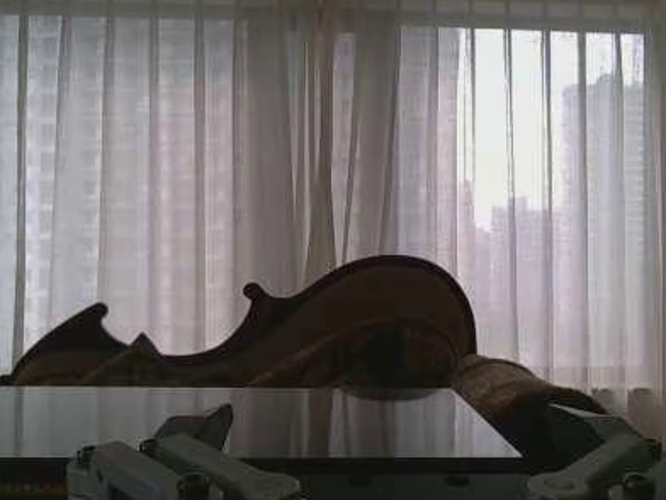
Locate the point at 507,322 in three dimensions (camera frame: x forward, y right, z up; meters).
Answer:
(3.010, 0.801, -0.332)

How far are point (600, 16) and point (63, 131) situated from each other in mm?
2520

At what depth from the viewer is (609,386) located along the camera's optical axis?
299.9 cm

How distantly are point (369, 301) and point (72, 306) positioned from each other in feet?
4.706

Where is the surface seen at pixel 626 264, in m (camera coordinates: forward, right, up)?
(3.027, 1.365, -0.068)

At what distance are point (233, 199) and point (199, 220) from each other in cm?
17.7

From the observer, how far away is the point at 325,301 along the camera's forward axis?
93.74 inches

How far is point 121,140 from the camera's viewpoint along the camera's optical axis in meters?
3.014

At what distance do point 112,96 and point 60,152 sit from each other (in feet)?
1.123

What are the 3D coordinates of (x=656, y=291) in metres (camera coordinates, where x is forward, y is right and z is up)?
(3.013, 1.506, -0.194)

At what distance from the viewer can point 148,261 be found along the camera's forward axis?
299.7 centimetres

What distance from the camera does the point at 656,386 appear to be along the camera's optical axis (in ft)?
9.872

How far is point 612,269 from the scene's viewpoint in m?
3.023

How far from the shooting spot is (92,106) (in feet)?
9.899

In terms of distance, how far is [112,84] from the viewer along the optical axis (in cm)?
302.2

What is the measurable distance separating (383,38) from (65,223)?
1.662 m

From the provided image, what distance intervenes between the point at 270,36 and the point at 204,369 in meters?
1.578

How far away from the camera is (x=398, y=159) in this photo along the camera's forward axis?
305.0cm
